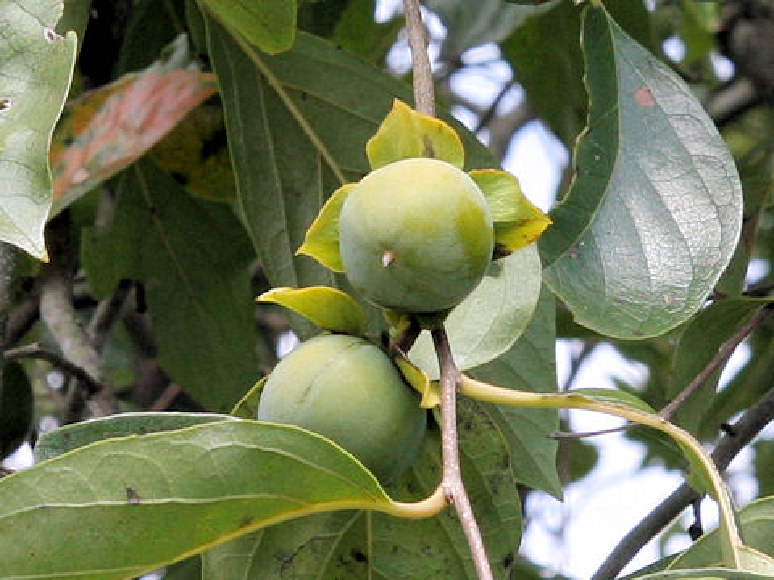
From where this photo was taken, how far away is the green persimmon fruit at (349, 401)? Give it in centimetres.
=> approximately 48.9 cm
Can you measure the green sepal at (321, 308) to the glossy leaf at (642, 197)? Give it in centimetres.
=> approximately 13.3 cm
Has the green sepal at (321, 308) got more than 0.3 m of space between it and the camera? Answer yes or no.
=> yes
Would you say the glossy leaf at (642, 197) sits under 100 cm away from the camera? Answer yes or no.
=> yes
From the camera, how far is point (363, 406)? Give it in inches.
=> approximately 19.3 in
